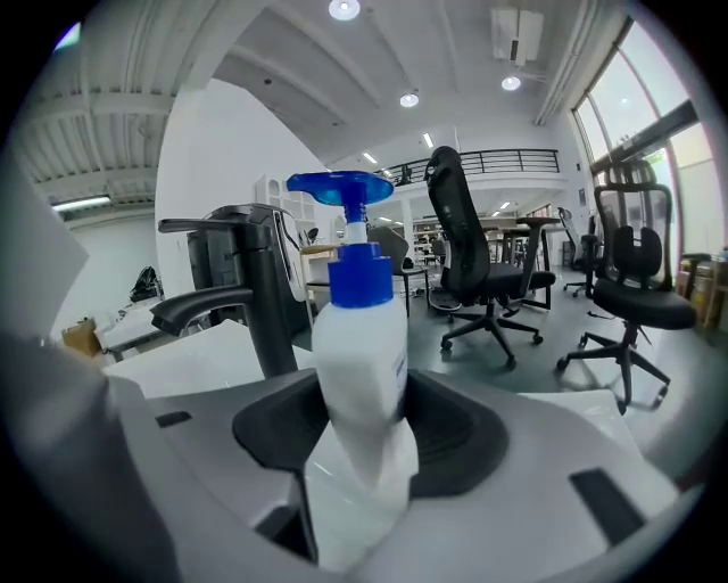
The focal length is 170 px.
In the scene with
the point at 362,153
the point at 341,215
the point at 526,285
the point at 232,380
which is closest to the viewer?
the point at 232,380

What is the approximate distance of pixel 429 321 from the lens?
1356 millimetres

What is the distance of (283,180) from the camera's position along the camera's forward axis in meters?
2.293

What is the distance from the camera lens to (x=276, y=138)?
2.226 m

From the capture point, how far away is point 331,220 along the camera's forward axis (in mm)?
3512

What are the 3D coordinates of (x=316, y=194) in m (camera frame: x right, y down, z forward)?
(-0.024, -0.043, 0.072)

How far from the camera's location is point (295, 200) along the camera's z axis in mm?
2512

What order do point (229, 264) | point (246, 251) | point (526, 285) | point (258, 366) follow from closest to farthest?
point (246, 251), point (258, 366), point (526, 285), point (229, 264)

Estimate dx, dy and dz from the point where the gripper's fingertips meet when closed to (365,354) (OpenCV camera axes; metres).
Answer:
(0.006, -0.027, -0.043)

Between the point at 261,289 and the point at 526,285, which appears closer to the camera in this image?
the point at 261,289

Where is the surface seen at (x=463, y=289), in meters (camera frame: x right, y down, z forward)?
(0.471, 0.016, 0.783)

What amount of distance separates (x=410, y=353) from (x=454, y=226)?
29.62 inches

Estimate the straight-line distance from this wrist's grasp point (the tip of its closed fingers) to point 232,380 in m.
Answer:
0.213

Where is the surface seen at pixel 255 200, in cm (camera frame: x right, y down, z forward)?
(-168.9, -128.2, 213.3)

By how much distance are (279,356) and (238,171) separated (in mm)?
2948

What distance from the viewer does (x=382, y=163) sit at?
18.222ft

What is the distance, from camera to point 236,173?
1.782 m

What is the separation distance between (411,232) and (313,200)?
3.599 meters

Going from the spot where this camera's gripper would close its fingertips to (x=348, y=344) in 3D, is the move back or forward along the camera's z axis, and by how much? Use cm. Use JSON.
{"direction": "back", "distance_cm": 4.1}

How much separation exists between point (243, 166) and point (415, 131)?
17.846ft

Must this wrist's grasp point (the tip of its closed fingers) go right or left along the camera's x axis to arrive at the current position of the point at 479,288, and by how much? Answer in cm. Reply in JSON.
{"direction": "right", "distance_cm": 53.0}

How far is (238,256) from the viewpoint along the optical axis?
131 mm

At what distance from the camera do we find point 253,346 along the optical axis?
27.0 centimetres

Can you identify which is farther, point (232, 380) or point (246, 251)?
point (232, 380)

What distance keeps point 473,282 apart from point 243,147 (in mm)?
3284

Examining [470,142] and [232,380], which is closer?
[232,380]
